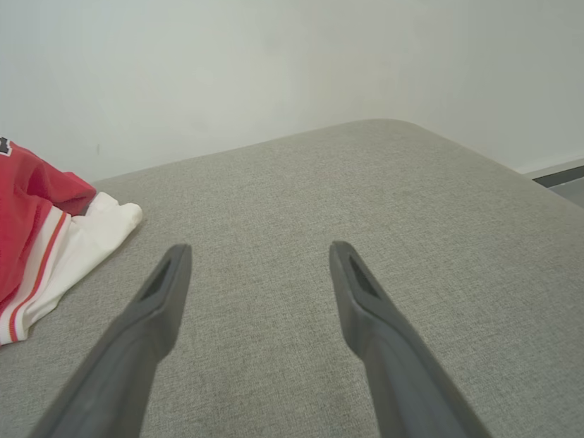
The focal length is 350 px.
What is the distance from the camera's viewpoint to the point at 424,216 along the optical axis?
11.31 inches

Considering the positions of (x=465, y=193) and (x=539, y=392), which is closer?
(x=539, y=392)

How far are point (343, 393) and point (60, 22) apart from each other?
62.0cm

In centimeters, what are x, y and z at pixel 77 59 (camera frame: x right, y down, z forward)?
(-33.0, -24.6, 52.2)

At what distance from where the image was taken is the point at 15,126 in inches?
21.09

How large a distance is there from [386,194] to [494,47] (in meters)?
0.559

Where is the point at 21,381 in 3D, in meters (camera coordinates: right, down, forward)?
(-0.162, 0.097, 0.187)

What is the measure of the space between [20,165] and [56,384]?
174 millimetres

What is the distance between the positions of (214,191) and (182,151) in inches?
12.08

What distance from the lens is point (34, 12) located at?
48.3 cm

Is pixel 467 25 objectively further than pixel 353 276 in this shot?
Yes

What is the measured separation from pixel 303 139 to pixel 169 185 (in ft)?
0.632

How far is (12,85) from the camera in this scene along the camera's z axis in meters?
0.512

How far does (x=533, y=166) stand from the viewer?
846mm

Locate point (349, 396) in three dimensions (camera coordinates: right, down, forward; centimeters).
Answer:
(3.0, 9.2, 17.2)

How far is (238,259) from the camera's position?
0.259m

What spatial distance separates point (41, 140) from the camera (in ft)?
1.825

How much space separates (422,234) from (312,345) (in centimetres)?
12.9

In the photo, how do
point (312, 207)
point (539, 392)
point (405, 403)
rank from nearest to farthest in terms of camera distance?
point (405, 403), point (539, 392), point (312, 207)

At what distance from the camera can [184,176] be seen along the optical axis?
0.406 m

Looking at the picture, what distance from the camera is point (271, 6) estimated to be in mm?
562

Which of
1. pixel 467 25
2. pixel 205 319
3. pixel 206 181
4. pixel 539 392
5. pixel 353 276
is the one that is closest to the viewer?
pixel 353 276

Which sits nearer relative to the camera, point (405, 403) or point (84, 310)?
point (405, 403)
